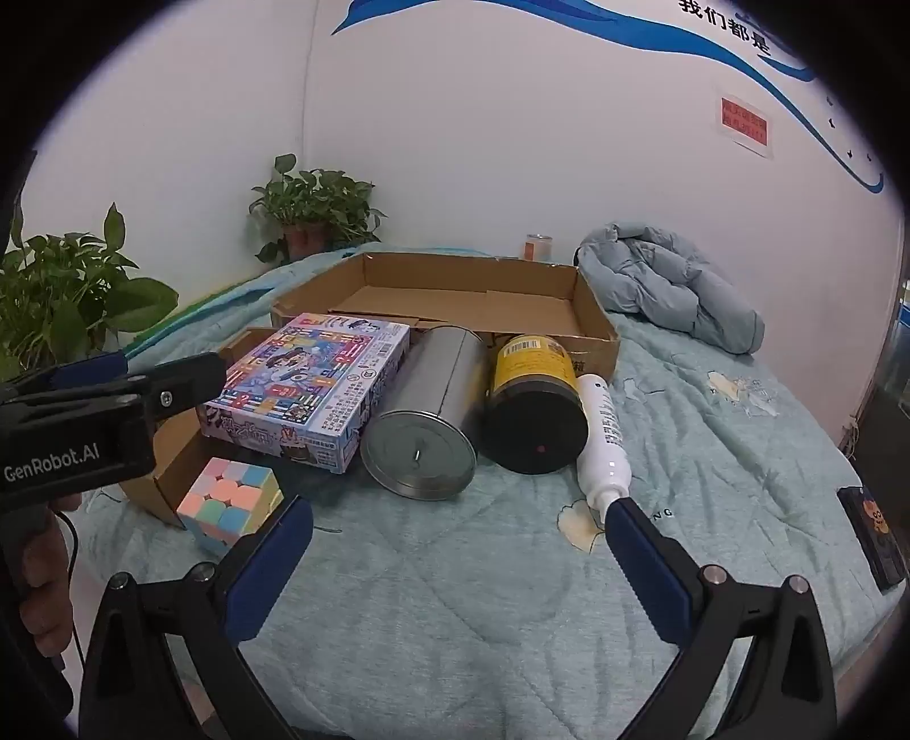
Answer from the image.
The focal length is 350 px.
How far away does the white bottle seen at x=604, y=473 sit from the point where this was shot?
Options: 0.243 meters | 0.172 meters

0.243 meters

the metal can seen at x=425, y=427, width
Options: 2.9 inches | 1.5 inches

2.9 inches

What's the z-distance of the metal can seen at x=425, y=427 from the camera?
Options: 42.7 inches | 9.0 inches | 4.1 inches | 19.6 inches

9.0 inches

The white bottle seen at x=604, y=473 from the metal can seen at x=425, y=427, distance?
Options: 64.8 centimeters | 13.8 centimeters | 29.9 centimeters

13.8 centimeters

